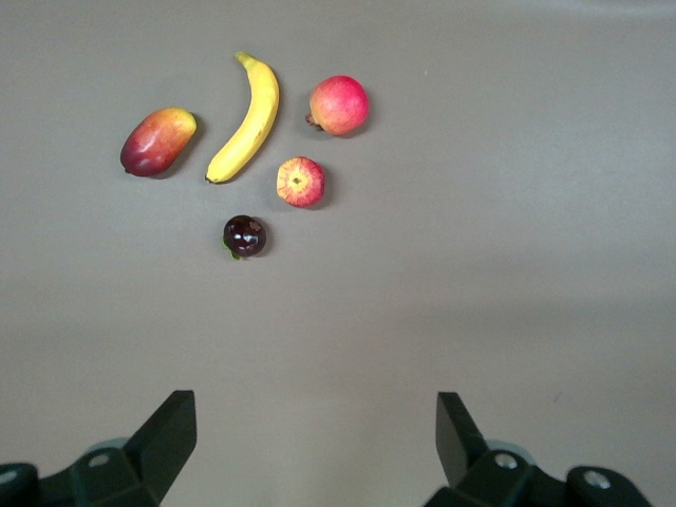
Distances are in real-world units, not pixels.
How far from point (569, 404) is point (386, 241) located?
38.3cm

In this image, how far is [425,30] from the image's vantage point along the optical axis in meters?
0.581

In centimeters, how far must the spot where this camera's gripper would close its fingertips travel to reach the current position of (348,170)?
48.2

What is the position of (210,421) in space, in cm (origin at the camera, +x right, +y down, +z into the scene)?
(-21.1, 26.5, 65.8)

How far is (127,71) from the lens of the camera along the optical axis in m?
0.603

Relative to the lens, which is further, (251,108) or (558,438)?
(558,438)

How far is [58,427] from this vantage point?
2.195ft

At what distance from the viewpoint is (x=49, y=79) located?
1.994ft

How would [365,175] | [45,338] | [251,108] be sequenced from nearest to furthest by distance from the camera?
[251,108], [365,175], [45,338]

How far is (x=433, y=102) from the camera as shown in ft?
1.938

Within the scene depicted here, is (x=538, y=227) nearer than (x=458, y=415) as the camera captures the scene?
No

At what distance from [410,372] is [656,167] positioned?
468 millimetres

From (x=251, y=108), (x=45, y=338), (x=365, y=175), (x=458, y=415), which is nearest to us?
(x=458, y=415)

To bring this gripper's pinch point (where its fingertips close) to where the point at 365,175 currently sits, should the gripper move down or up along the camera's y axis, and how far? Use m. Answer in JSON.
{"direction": "up", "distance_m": 0.184}

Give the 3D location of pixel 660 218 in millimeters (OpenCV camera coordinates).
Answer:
(467, -58, 593)

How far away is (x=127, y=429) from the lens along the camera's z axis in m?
0.665

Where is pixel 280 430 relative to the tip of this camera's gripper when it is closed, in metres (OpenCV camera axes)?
(-0.088, 0.215, 0.491)

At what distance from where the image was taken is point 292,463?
0.660 meters

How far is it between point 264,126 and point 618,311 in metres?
0.588

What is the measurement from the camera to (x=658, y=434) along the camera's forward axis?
2.067 feet

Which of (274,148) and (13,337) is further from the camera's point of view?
(13,337)

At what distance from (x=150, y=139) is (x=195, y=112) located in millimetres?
85

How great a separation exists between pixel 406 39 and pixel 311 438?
0.624 m

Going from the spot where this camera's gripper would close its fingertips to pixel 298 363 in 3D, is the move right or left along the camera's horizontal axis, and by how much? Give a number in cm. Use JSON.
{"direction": "left", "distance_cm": 5.7}

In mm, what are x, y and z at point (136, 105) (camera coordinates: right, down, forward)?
(-306, -229, 608)

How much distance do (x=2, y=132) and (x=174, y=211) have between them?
0.943ft

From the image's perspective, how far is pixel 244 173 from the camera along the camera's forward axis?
0.613 m
